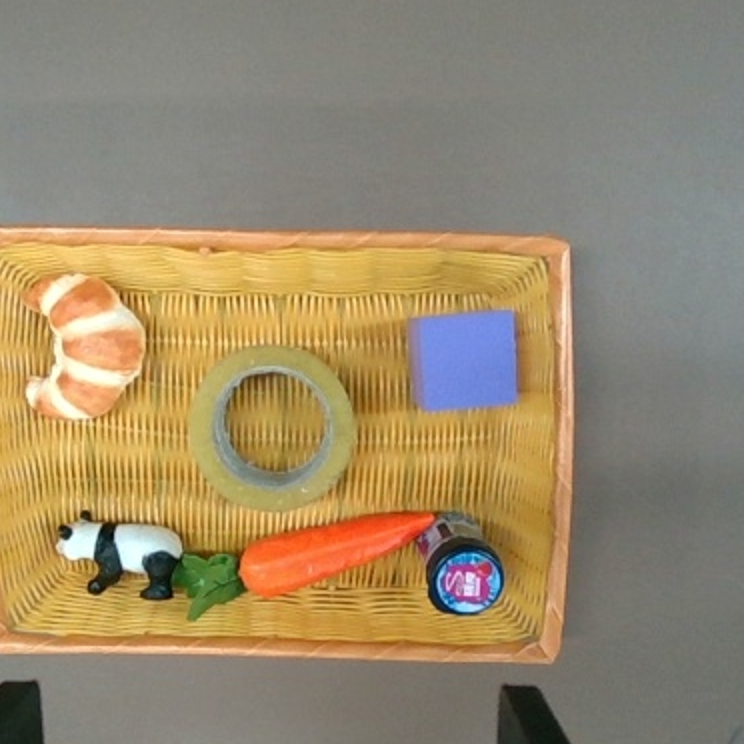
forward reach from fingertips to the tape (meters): 0.360
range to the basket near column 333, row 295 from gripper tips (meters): 0.422
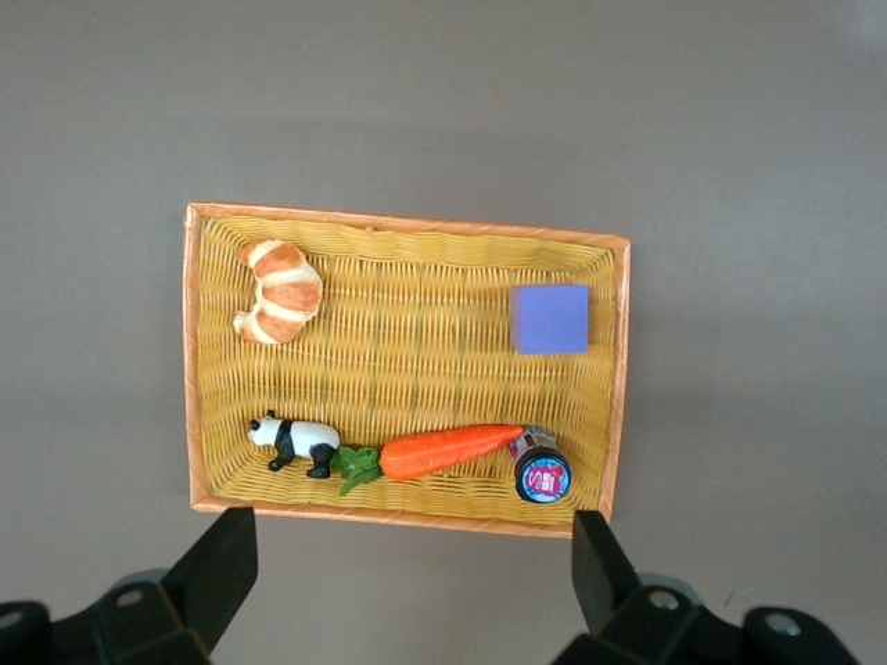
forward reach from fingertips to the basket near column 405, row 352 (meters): 0.382
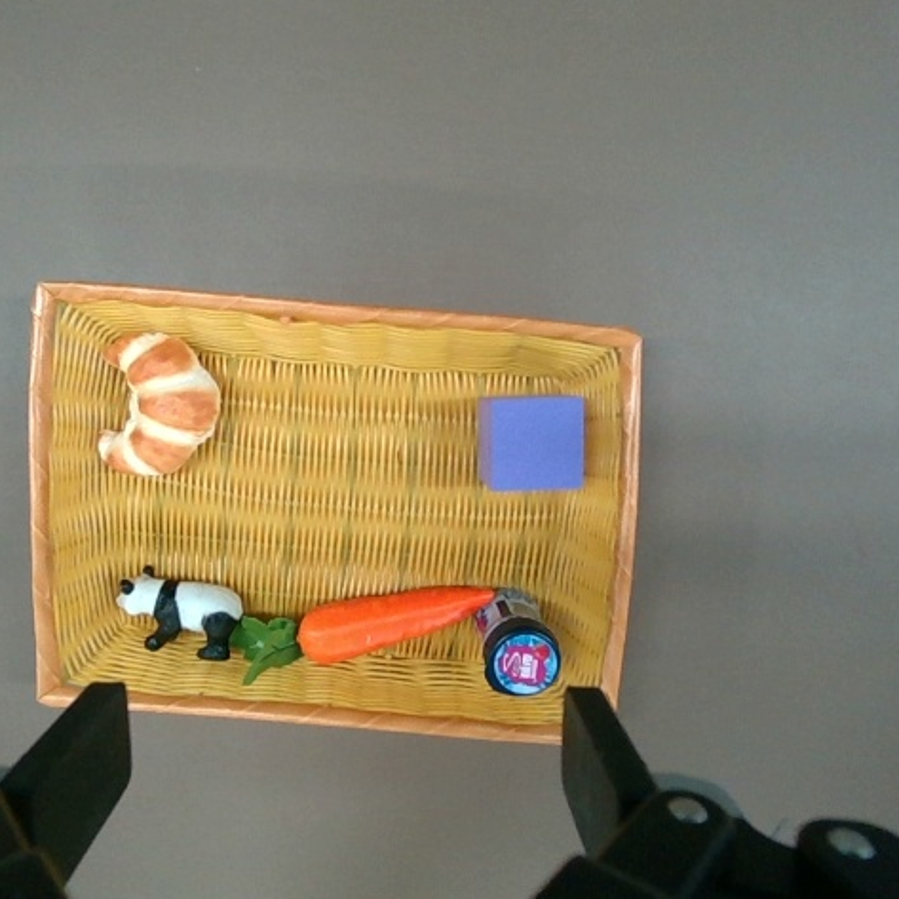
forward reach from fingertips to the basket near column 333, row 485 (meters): 0.381
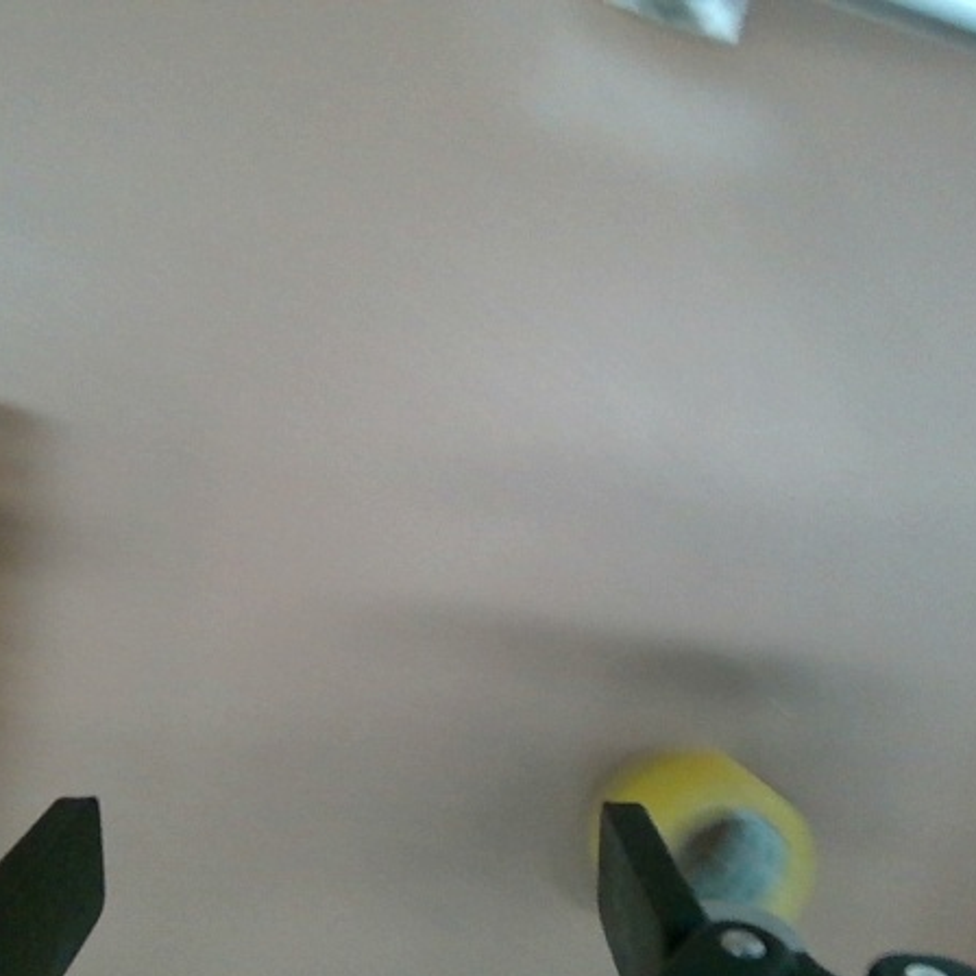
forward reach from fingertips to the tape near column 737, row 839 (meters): 0.308
